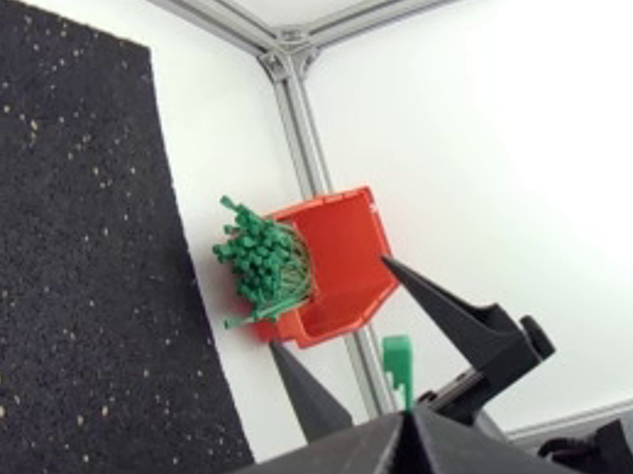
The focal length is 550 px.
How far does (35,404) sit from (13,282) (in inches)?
3.14

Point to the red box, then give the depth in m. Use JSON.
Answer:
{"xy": [343, 267], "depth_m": 0.748}

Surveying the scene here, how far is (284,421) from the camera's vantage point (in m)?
0.61

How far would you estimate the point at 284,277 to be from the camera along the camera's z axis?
53.1 cm

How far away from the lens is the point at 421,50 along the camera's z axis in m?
0.83

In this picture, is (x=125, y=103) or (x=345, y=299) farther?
(x=345, y=299)

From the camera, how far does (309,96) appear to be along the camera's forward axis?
2.954 ft

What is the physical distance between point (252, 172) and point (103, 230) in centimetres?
33.0

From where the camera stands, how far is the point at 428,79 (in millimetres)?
825

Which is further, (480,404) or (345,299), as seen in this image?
(345,299)

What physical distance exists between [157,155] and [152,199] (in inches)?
1.98

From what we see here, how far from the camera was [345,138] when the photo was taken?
879 mm

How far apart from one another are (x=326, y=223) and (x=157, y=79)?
298mm

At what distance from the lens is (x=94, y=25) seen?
0.49 metres

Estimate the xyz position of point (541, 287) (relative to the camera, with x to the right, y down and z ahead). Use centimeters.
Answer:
(33.1, 7.2, 76.9)

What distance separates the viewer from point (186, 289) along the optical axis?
0.51 metres

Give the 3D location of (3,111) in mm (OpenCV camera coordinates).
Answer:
(-231, -93, 352)
